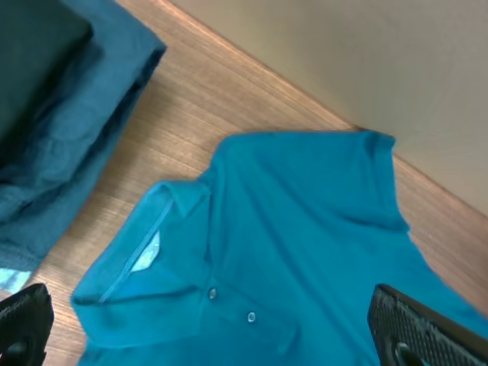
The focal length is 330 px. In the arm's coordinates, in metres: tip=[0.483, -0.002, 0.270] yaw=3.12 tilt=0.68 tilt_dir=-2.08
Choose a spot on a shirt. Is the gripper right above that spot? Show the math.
Shirt: pixel (279, 233)
Going straight down, the gripper lands at: (119, 245)
Gap right in the picture ≈ 0.198 m
Gap up in the picture ≈ 0.013 m
Picture right, in the arm's axes = (cos(yaw), sin(yaw)) = (cos(3.12), sin(3.12)) = (-1.000, 0.022)
Picture up, in the arm's axes = (-sin(yaw), cos(yaw)) = (-0.022, -1.000)
Move = gap right × picture right + gap up × picture up = 0.198 × (-1.000, 0.022) + 0.013 × (-0.022, -1.000) = (-0.198, -0.009) m
Target = tip + move = (0.483, -0.002) + (-0.198, -0.009) = (0.285, -0.011) m
Distance to move = √((-0.198)² + (-0.009)²) = 0.198 m
Lined up (within 0.02 m)? 0.198 ≥ 0.02, so no
